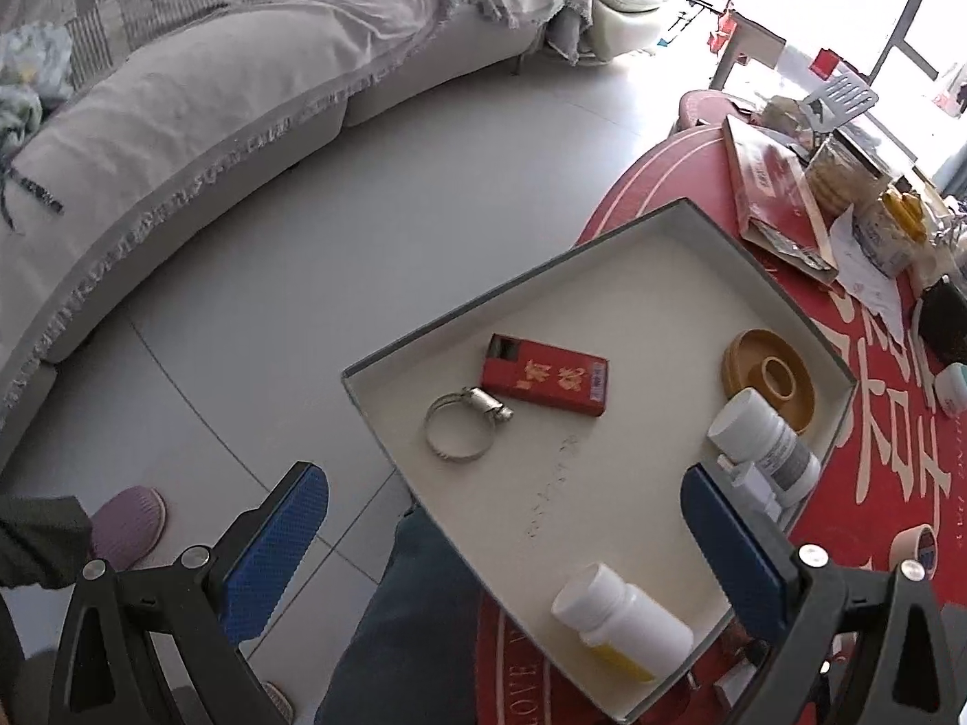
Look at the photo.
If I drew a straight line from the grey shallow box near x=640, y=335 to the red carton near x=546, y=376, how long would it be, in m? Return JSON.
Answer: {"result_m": 0.080}
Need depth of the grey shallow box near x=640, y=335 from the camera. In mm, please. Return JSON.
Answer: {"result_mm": 264}
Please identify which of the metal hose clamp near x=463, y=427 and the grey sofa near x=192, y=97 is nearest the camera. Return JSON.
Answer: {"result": "metal hose clamp"}
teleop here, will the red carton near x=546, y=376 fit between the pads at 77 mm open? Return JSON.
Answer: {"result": true}
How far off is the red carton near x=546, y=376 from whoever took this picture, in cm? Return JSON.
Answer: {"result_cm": 22.5}
